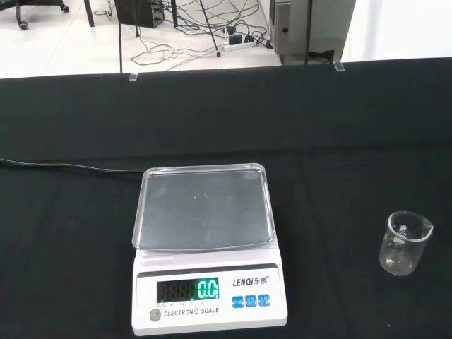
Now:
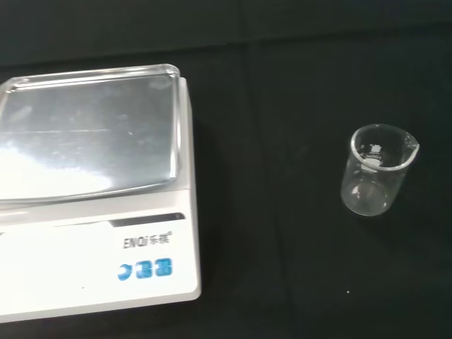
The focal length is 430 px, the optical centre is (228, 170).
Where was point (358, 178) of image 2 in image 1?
[391, 248]
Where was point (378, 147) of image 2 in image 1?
[405, 227]
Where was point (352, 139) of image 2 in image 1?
[388, 220]
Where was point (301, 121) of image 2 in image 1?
[345, 207]
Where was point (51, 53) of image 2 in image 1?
[156, 149]
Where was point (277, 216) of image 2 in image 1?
[334, 272]
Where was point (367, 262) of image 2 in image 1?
[400, 307]
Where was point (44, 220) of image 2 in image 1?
[183, 264]
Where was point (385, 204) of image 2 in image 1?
[411, 267]
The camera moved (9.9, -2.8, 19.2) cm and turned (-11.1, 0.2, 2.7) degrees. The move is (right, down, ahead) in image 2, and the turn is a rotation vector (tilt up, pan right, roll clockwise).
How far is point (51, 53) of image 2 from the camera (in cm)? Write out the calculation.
Same point in image 1: (156, 149)
Lens distortion: small
Corrected for the turn = (156, 149) rotated by (11.1, -0.2, -2.7) degrees = (149, 67)
Disparity in x = 149 − 51 = 98 px
Pixels from centre = 149 − 228 = -79 px
Depth = (focal length × move right − pixels from centre × move ahead) / disparity = (430 × 9.9 − (-79) × 19.2) / 98 = (4257 − (-1516.8)) / 98 = 5773.8 / 98 = 58.9 cm
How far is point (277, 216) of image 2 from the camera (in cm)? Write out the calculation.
Same point in image 1: (334, 272)
Lens distortion: small
Corrected for the turn = (334, 272) rotated by (11.1, -0.2, -2.7) degrees = (332, 182)
Disparity in x = 332 − 277 = 55 px
Pixels from centre = 332 − 228 = 104 px
Depth = (focal length × move right − pixels from centre × move ahead) / disparity = (430 × 9.9 − 104 × 19.2) / 55 = (4257 − 1996.8) / 55 = 2260.2 / 55 = 41.1 cm
